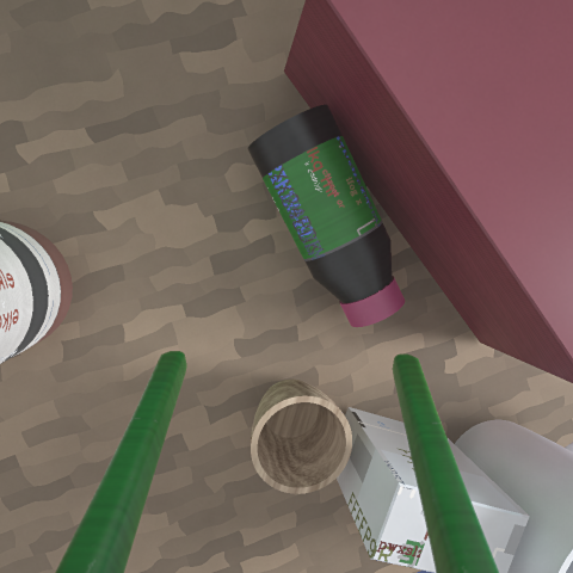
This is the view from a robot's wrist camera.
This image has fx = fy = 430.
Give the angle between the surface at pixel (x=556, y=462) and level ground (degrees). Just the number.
89
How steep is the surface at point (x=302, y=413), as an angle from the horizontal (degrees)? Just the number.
0
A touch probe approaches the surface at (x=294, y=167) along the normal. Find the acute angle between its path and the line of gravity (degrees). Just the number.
26
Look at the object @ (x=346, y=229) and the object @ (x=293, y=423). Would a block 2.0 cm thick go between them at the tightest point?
Yes.
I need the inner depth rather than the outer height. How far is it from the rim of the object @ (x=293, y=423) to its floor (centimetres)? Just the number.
3.9
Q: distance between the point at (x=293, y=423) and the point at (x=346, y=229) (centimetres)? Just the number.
11.3
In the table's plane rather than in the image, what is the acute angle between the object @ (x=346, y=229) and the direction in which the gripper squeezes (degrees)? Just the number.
62
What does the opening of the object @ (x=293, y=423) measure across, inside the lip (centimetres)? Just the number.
4.1
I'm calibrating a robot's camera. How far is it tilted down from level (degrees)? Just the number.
80
